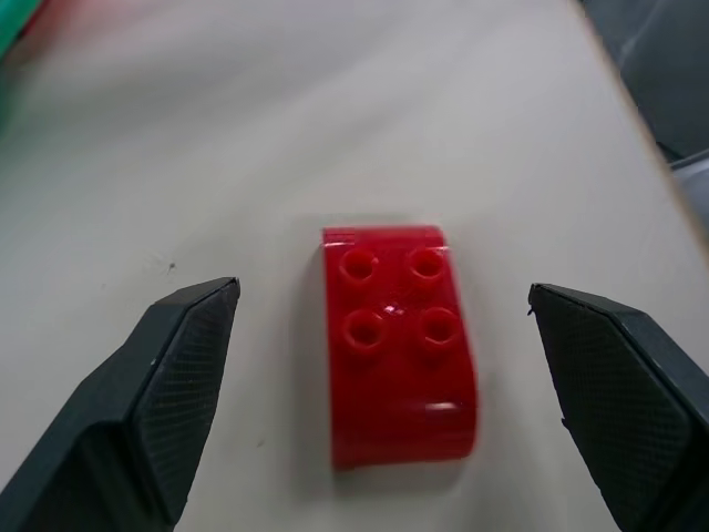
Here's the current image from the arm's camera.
Operator: Before I go further, how long is the red block?
Robot: Around 57 millimetres.
Operator: Judging by the image, how wide do you think the red block is?
Robot: Around 31 millimetres.
Operator: What's the depth to the red block?
Robot: Around 96 millimetres.
